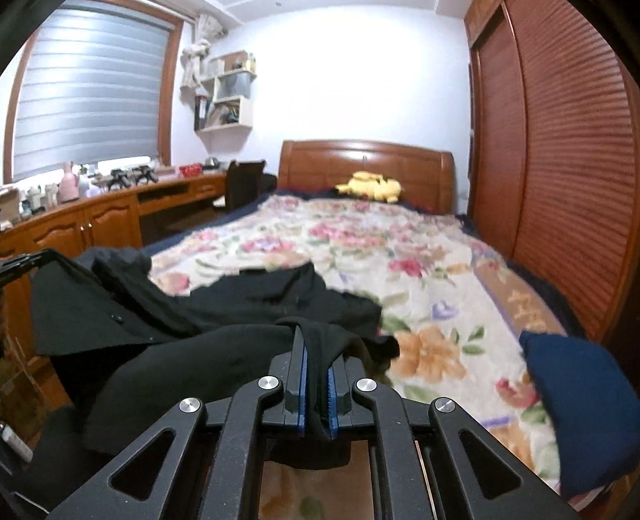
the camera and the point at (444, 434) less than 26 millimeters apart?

No

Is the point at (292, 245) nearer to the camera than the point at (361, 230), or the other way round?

The point at (292, 245)

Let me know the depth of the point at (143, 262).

Roughly 629 millimeters

